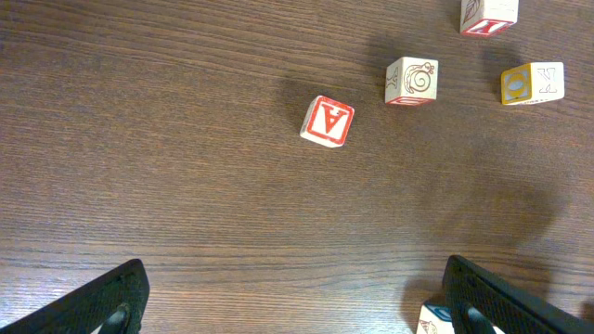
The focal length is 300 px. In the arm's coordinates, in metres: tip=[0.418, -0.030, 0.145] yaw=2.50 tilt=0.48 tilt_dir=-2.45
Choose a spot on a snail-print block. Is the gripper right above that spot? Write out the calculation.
Snail-print block: at (411, 74)
Spot straight below the gripper: (271, 210)
Gap right in the image ≈ 0.104 m
Gap up in the image ≈ 0.108 m
Image right, in the arm's axes = (cos(yaw), sin(yaw)) = (cos(2.50), sin(2.50)) = (-0.801, 0.598)
Image up, in the arm's axes = (-sin(yaw), cos(yaw)) = (-0.598, -0.801)
Move = gap right × image right + gap up × image up = 0.104 × (-0.801, 0.598) + 0.108 × (-0.598, -0.801) = (-0.148, -0.024) m
Target = tip + move = (0.418, -0.030) + (-0.148, -0.024) = (0.270, -0.054) m
Length of the move = √((-0.148)² + (-0.024)²) = 0.150 m
Lined up (within 0.02 m)? 0.150 ≥ 0.02, so no
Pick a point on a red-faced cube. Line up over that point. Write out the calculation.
Red-faced cube: at (329, 117)
Spot straight below the gripper: (271, 210)
Gap right in the image ≈ 0.040 m
Gap up in the image ≈ 0.072 m
Image right, in the arm's axes = (cos(yaw), sin(yaw)) = (cos(2.50), sin(2.50)) = (-0.801, 0.598)
Image up, in the arm's axes = (-sin(yaw), cos(yaw)) = (-0.598, -0.801)
Move = gap right × image right + gap up × image up = 0.040 × (-0.801, 0.598) + 0.072 × (-0.598, -0.801) = (-0.075, -0.034) m
Target = tip + move = (0.418, -0.030) + (-0.075, -0.034) = (0.343, -0.064) m
Length of the move = √((-0.075)² + (-0.034)²) = 0.082 m
Lined up already (within 0.02 m)? 0.082 ≥ 0.02, so no
